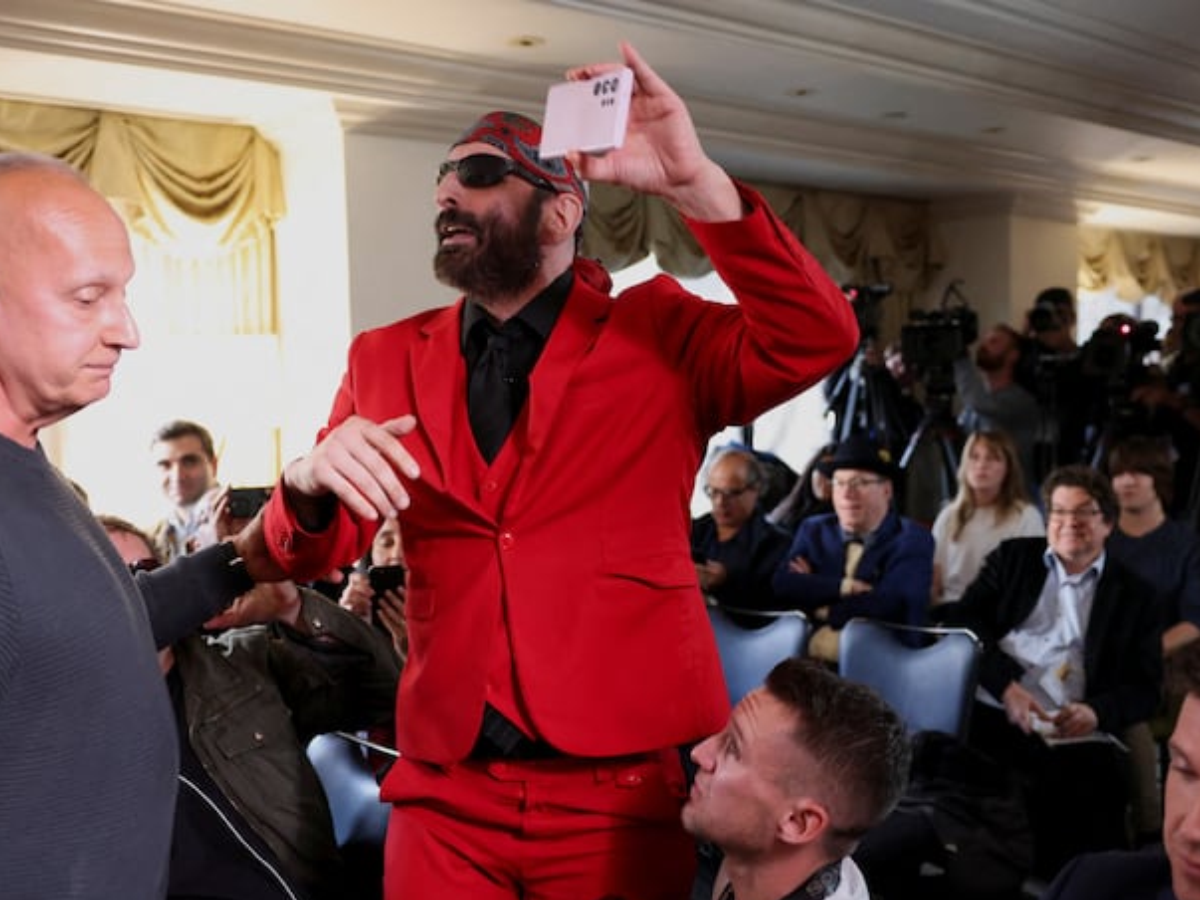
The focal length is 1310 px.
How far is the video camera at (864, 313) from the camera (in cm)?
542.6
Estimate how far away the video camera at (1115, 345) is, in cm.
520.3
